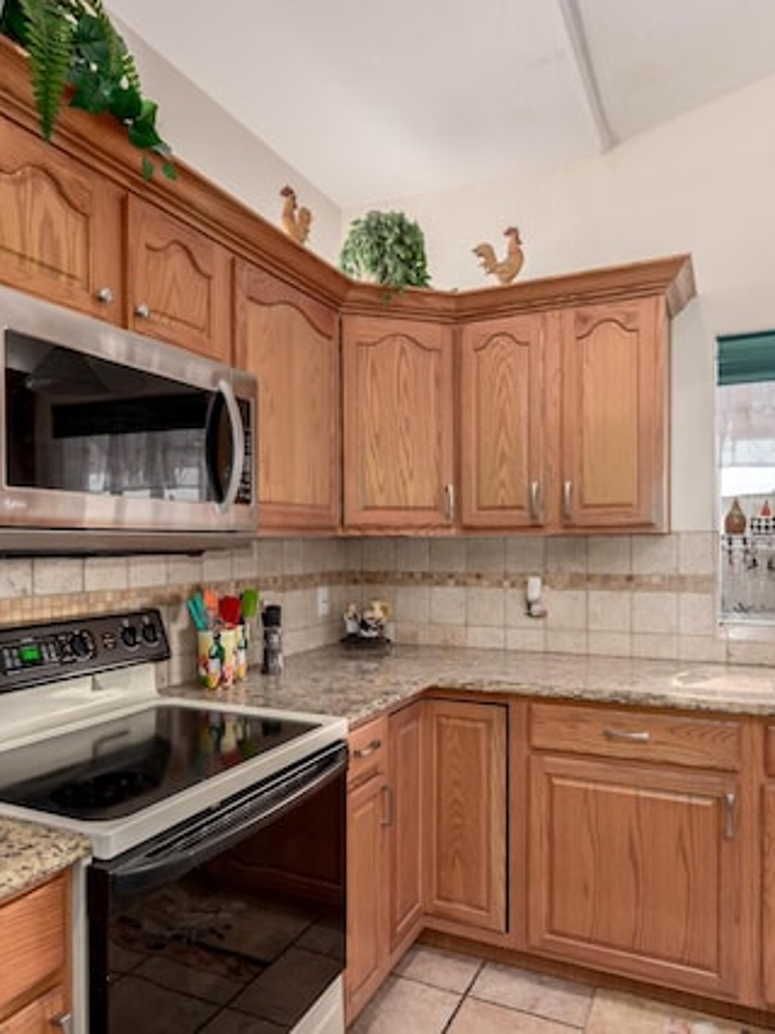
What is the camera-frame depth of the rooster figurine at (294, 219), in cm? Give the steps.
Edge pixels: (293, 187), (296, 242)
Actual span across the line of sight ≈ 17.3 cm
Apparent span = sqrt((296 - 293)^2 + (242 - 187)^2) = 55 px
Focal length ≈ 750 px
Depth = focal length * actual span / apparent span = 750 * 17.3 / 55 = 235.9 cm
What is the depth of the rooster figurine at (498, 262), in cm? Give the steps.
Edge pixels: (478, 264), (522, 239)
Actual span across the line of sight ≈ 17.6 cm
Apparent span = sqrt((522 - 478)^2 + (264 - 239)^2) = 51 px
Depth = focal length * actual span / apparent span = 750 * 17.6 / 51 = 258.8 cm
